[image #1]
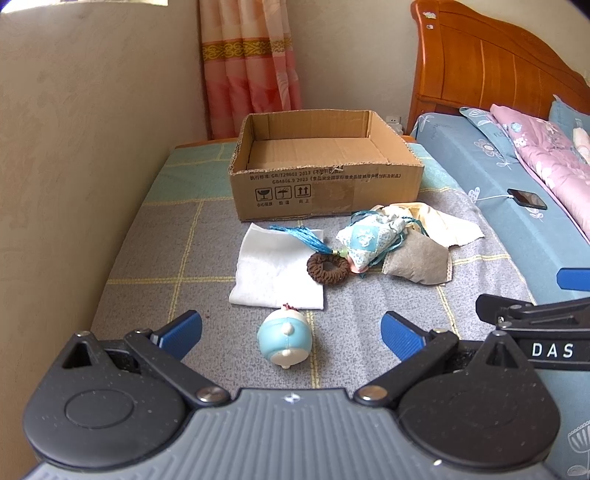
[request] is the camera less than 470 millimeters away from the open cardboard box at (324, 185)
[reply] Yep
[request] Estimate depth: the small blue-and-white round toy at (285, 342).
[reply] Approx. 207 millimeters
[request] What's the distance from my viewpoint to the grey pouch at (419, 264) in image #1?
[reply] Approx. 280 millimeters
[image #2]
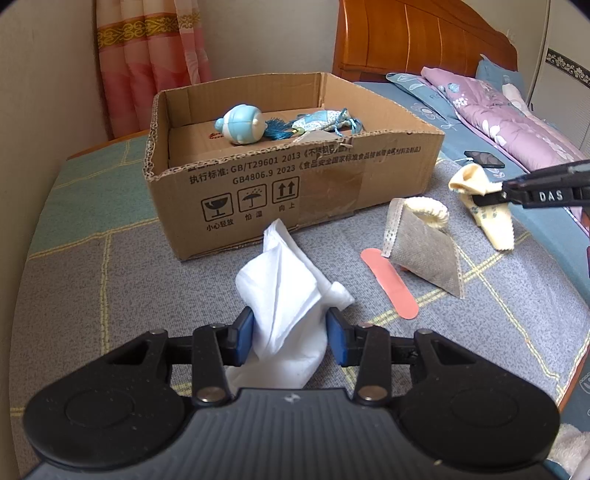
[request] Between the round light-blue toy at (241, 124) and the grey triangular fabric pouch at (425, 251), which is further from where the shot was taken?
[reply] The round light-blue toy
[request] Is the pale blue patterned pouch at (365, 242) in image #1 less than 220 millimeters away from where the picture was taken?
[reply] Nope
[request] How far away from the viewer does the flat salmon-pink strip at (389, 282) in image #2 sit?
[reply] Approx. 196 millimeters
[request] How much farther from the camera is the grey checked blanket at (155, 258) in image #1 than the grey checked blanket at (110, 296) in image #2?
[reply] 156 millimeters
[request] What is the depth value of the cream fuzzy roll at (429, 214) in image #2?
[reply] Approx. 214 millimeters
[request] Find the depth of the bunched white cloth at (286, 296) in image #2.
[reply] Approx. 136 millimeters
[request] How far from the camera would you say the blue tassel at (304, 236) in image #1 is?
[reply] Approx. 298 millimeters
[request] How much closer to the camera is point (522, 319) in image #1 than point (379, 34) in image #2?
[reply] 814 millimeters
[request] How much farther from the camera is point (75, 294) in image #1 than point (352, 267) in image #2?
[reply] 46 millimeters
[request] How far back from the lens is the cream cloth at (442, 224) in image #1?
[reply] Approx. 343 millimeters
